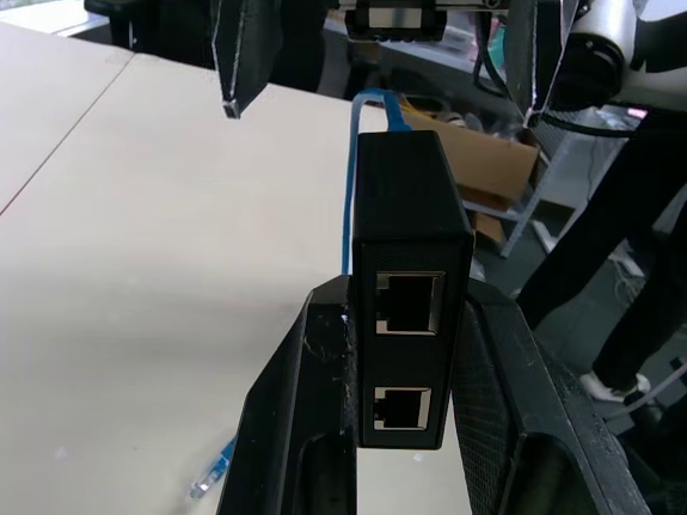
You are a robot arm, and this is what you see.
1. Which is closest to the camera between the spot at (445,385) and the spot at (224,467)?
The spot at (445,385)
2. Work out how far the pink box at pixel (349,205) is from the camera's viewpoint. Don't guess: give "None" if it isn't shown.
None
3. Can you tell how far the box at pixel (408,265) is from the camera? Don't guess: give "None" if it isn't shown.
7.8 cm
